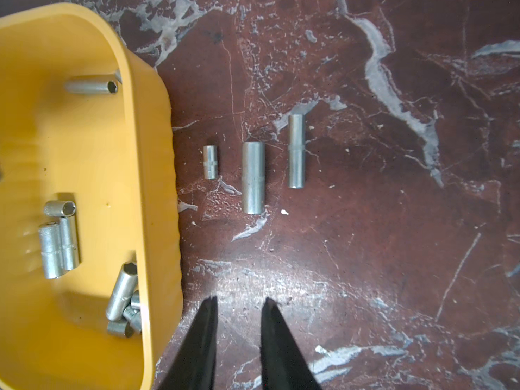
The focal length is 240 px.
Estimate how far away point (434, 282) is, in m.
0.157
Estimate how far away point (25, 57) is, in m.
0.181
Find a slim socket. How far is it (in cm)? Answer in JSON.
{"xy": [126, 283], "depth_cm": 20.0}
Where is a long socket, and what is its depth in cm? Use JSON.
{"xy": [252, 148], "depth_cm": 16.6}
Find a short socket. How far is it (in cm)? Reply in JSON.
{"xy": [48, 230], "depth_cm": 21.9}
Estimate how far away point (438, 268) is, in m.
0.156
